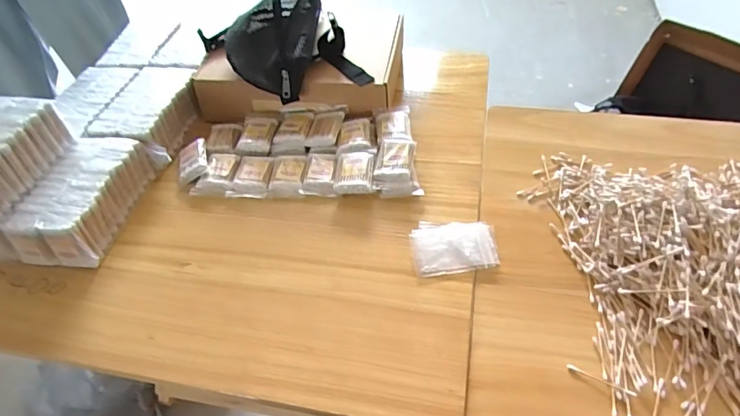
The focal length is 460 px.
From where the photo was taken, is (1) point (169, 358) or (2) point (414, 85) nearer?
(1) point (169, 358)

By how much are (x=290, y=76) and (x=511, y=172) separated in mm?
402

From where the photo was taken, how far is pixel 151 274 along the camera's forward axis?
642mm

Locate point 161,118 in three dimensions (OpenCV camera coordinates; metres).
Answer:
(-0.358, -0.154, 0.782)

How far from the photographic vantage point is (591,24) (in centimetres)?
206.3

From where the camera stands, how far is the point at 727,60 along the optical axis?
1.19 m

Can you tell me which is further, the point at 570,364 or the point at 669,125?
the point at 669,125

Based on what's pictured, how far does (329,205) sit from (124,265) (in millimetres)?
311

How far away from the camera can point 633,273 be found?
55.9cm

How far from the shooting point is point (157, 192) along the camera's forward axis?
76.7 centimetres

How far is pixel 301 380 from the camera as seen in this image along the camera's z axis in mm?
524

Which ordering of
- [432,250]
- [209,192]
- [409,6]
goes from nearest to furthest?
1. [432,250]
2. [209,192]
3. [409,6]

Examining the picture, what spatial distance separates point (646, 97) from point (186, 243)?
4.349ft

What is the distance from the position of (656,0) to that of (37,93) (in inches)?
93.25

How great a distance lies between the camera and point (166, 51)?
93.0 cm

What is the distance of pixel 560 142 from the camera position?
2.559ft

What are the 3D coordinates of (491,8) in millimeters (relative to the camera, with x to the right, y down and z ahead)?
(595, -980, 2232)

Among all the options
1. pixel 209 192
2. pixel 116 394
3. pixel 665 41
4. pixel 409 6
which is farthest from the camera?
pixel 409 6

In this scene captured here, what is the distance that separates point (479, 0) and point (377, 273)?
6.854 feet

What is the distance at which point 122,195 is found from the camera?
70.9 cm

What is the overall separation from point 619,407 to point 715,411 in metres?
0.09

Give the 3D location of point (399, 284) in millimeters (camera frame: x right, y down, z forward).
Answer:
(39, 102, 603)
